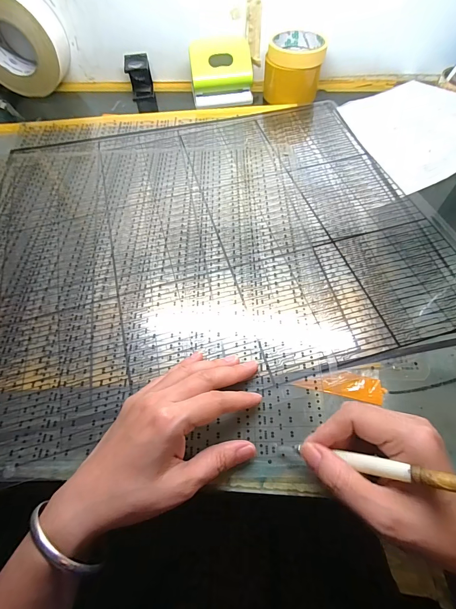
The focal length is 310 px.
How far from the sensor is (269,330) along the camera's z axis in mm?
294

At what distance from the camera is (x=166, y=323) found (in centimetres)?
30.3

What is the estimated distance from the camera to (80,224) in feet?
1.255

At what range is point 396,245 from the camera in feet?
1.150

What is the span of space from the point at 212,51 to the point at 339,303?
47.4 centimetres

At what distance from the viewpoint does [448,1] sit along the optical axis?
48.9 centimetres

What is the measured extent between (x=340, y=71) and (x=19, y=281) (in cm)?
63.4

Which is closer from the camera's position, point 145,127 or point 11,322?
point 11,322

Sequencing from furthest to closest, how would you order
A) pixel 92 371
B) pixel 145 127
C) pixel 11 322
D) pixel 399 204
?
1. pixel 145 127
2. pixel 399 204
3. pixel 11 322
4. pixel 92 371

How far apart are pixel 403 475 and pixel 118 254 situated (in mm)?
325

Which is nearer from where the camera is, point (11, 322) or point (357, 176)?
point (11, 322)

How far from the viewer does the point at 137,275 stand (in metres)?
0.335

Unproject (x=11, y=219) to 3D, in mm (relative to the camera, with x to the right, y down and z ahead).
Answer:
(-279, -109, 397)

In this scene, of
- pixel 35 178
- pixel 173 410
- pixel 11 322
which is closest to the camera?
pixel 173 410

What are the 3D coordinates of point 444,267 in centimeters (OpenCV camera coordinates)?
(23.4, -4.0, 33.4)

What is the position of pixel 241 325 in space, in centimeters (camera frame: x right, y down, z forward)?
(1.3, 2.0, 29.9)

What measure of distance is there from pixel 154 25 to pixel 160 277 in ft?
1.605

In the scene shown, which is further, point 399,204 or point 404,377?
point 404,377

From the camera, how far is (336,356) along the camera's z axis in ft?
0.916

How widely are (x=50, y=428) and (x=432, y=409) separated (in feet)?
1.521

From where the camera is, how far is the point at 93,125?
0.508 metres

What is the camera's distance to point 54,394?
0.273m

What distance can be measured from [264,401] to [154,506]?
0.368ft
